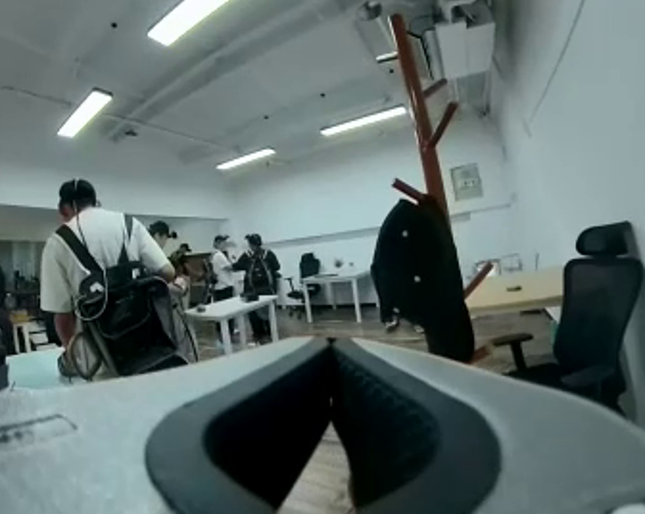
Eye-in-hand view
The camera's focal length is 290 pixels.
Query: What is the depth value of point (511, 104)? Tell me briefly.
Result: Around 2.63 m.
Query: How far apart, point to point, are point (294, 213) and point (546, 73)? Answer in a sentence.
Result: The distance is about 4.60 m.
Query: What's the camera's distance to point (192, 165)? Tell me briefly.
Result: About 5.14 m.
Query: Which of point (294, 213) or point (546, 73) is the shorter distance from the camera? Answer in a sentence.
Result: Point (546, 73) is closest.
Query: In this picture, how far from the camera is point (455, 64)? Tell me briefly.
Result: Roughly 2.27 m from the viewpoint.
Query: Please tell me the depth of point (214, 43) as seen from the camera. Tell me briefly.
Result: Somewhere near 2.45 m.
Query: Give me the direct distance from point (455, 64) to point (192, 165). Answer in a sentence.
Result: It's about 4.82 m.
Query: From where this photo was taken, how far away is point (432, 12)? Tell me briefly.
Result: 1.85 m.
